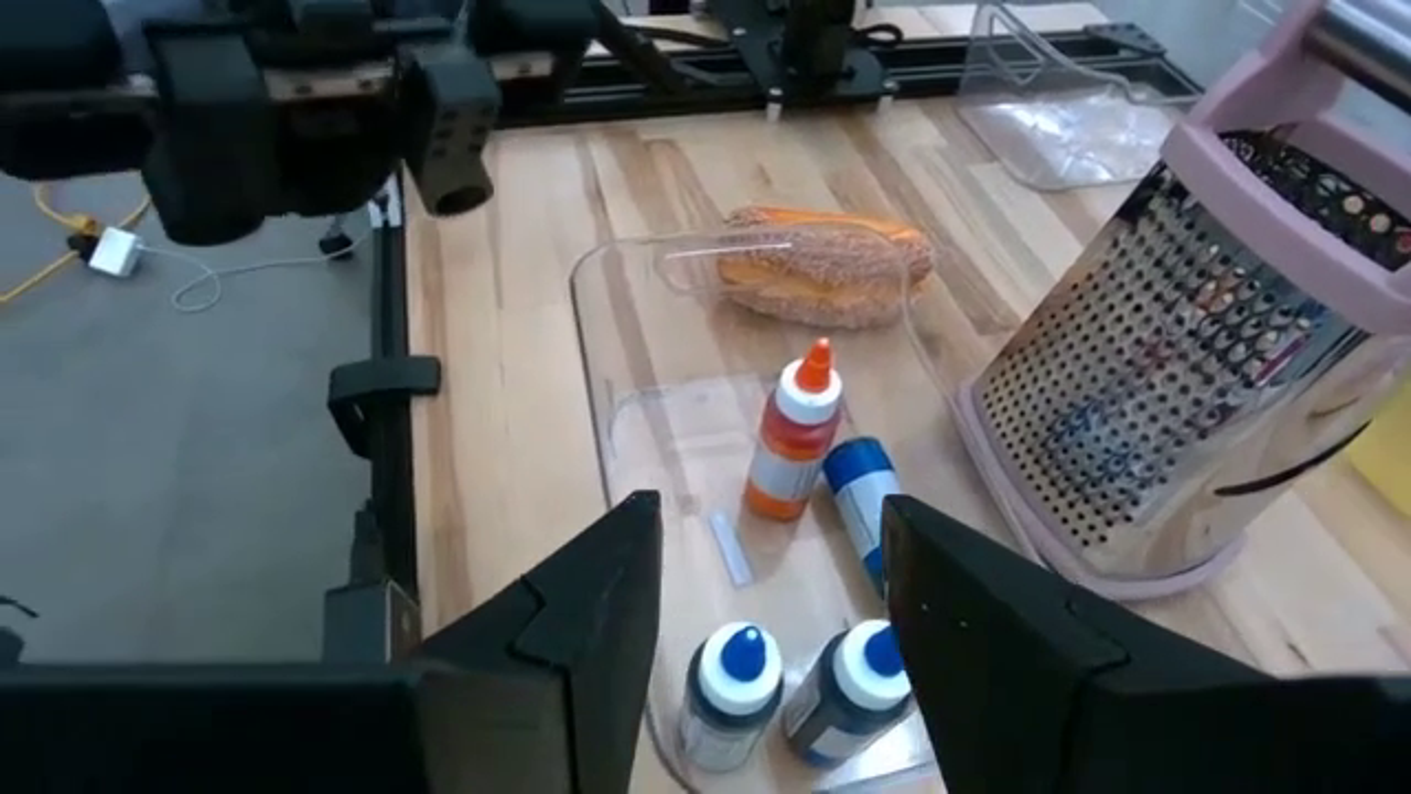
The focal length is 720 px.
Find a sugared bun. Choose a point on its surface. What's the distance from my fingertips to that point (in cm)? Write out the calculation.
Where the fingertips would meet: pixel (775, 522), depth ~ 10.9 cm
Sugared bun: pixel (834, 279), depth ~ 44.7 cm
Forward = object depth - fingertip depth = 44.7 - 10.9 = 33.8 cm
Right of the fingertips ~ 7.0 cm
Down from the fingertips ~ -9.5 cm
Distance = sqrt(forward**2 + right**2 + down**2) = sqrt(33.8**2 + 7.0**2 + (-9.5)**2) = 35.8 cm
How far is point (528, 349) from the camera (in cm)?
44.6
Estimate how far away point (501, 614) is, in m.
0.07
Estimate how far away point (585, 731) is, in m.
0.07
